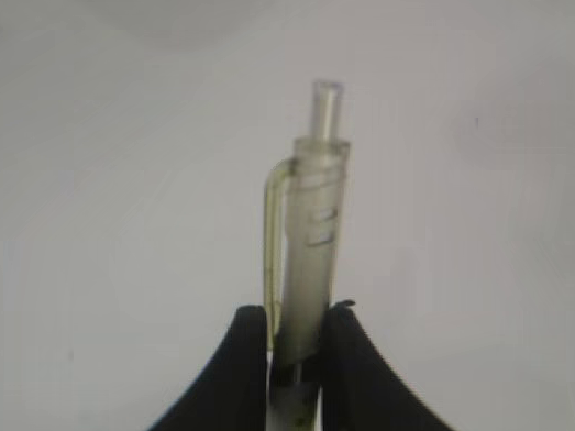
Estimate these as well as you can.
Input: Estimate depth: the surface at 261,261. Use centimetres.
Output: around 24.8 centimetres
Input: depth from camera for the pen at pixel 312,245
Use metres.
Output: around 0.103 metres
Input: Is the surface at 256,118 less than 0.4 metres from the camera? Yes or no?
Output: yes
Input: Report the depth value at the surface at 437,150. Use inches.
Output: around 10.8 inches
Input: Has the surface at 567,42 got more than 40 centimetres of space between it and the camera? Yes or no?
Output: no
